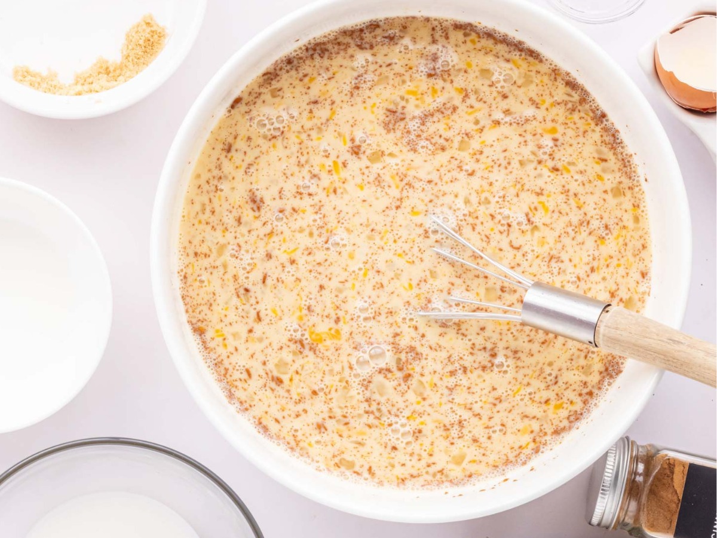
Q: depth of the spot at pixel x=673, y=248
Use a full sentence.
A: Along the camera's viewing axis, the spot at pixel x=673, y=248 is 48.9 centimeters out.
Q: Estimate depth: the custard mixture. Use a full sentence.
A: The range from the camera to the custard mixture is 50.7 centimeters.
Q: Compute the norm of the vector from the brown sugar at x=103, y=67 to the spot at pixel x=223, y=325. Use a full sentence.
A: The distance from the brown sugar at x=103, y=67 to the spot at pixel x=223, y=325 is 15.0 centimeters.
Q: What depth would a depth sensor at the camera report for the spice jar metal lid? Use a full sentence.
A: The spice jar metal lid is at a depth of 49.5 centimeters.
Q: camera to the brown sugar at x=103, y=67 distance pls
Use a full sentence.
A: The depth of the brown sugar at x=103, y=67 is 54.3 centimeters.
